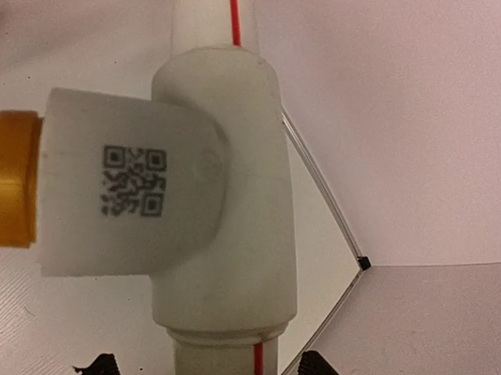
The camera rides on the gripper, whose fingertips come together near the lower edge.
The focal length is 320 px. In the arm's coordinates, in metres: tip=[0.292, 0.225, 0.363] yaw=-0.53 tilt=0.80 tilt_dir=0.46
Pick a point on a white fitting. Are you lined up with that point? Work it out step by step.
White fitting: at (204, 3)
Where the gripper would land if lowered vertically: (79, 286)
Gap right in the image ≈ -0.020 m, after correcting for the viewing angle (in raw pixels, the point is right of the landing spot)
Gap up in the image ≈ 0.103 m
Image right, in the arm's axes = (cos(yaw), sin(yaw)) = (cos(-0.53), sin(-0.53)) = (0.863, -0.506)
Image up, in the arm's axes = (-sin(yaw), cos(yaw)) = (0.506, 0.863)
Move = gap right × image right + gap up × image up = -0.020 × (0.863, -0.506) + 0.103 × (0.506, 0.863) = (0.035, 0.099) m
Target = tip + move = (0.292, 0.225) + (0.035, 0.099) = (0.327, 0.324) m
Length of the move = √(0.035² + 0.099²) = 0.105 m
Lined up (within 0.02 m)? 0.105 ≥ 0.02, so no
